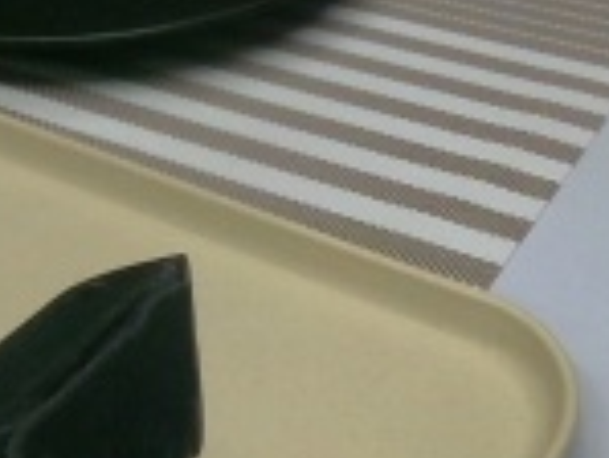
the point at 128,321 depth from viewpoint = 0.083 metres
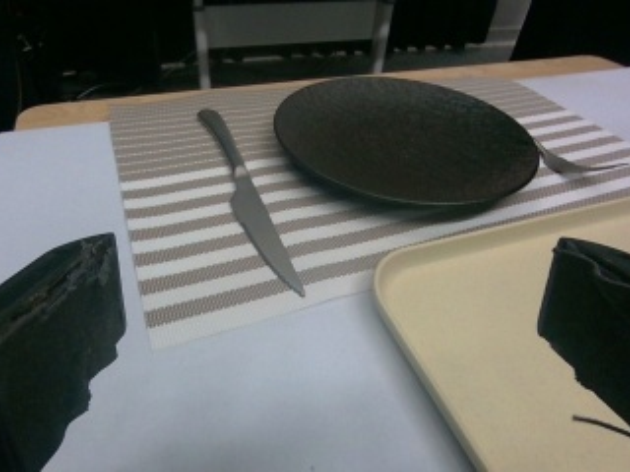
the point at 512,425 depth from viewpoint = 0.189 metres
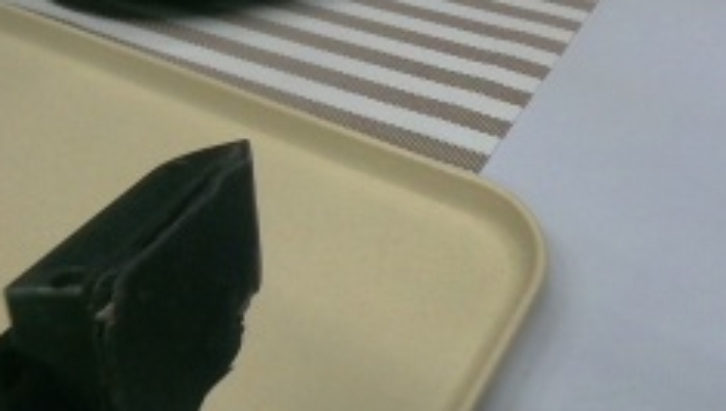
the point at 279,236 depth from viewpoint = 0.226 metres
